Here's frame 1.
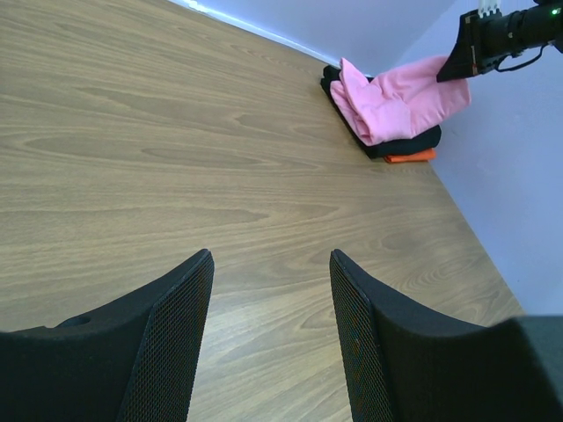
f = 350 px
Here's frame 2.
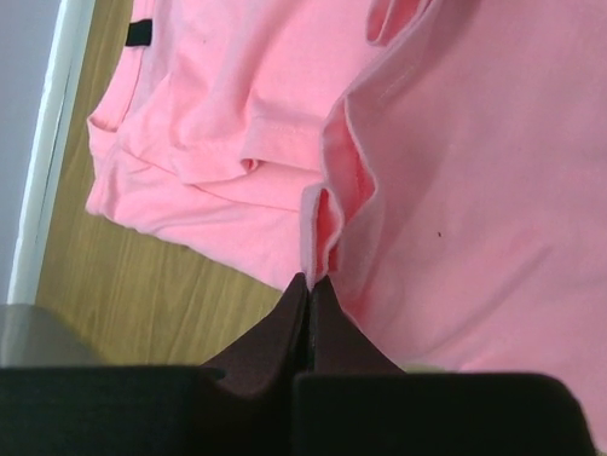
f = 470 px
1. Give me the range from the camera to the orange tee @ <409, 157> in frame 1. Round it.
About 73 cm
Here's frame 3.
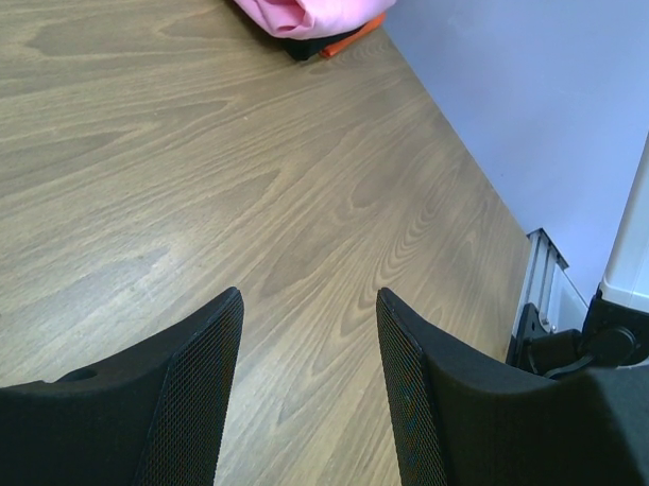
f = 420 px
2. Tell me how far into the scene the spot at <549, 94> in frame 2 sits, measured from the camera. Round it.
About 18 cm
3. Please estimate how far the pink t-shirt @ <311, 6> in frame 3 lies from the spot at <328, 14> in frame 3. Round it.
About 3 cm
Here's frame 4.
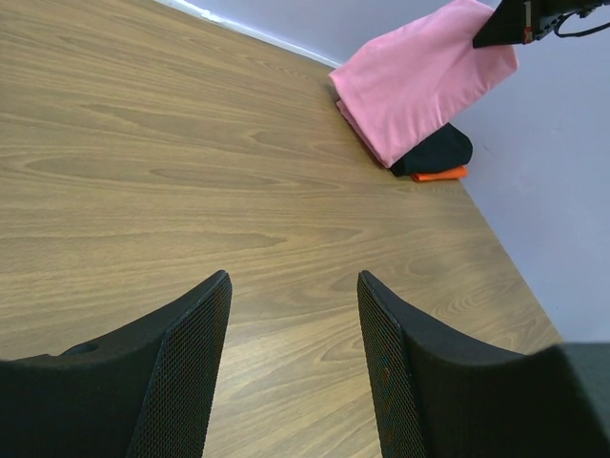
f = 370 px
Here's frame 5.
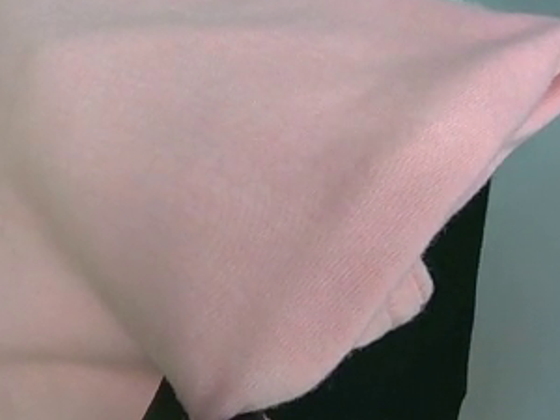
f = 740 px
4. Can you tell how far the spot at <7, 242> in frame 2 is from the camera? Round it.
About 41 cm
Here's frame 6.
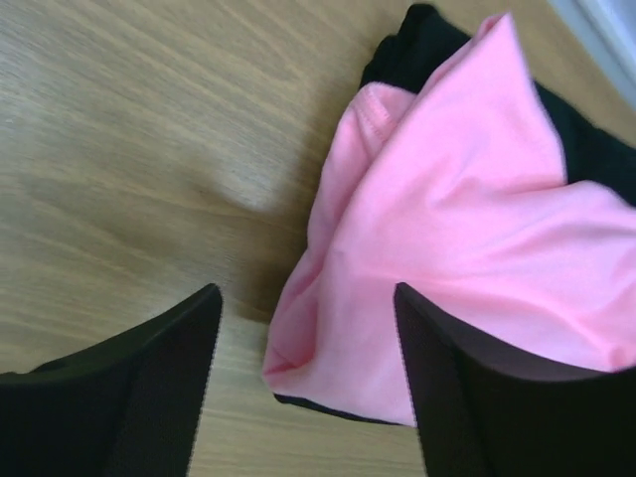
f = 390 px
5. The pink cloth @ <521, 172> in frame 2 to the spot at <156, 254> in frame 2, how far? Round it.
About 23 cm
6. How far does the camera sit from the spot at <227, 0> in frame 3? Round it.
About 42 cm
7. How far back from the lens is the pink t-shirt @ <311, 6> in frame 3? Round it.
About 39 cm
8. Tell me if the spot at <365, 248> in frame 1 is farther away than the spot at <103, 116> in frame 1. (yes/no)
Yes
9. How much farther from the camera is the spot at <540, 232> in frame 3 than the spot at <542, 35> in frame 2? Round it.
58 cm
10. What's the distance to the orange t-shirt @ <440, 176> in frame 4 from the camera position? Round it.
About 75 cm
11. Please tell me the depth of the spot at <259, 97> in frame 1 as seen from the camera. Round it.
About 53 cm
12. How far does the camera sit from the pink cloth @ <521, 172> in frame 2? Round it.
About 18 cm
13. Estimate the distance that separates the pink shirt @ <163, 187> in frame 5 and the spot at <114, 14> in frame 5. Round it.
About 6 cm
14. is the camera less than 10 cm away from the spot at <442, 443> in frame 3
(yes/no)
Yes
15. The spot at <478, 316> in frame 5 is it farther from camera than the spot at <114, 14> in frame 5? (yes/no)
Yes
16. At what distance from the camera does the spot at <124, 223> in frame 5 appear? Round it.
About 15 cm
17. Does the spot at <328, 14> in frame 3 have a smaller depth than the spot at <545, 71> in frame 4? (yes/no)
Yes
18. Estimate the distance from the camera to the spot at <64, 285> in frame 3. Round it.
About 21 cm
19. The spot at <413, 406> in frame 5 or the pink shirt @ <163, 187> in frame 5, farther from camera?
The spot at <413, 406> in frame 5
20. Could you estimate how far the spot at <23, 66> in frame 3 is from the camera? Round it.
About 25 cm
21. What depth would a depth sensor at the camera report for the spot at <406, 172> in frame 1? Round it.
About 72 cm
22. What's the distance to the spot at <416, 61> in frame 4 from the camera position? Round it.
About 57 cm
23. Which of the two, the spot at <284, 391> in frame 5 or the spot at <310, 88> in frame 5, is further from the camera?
The spot at <310, 88> in frame 5
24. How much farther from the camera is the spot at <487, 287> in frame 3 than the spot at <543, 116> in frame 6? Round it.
33 cm
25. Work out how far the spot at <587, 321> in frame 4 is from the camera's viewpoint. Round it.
About 70 cm
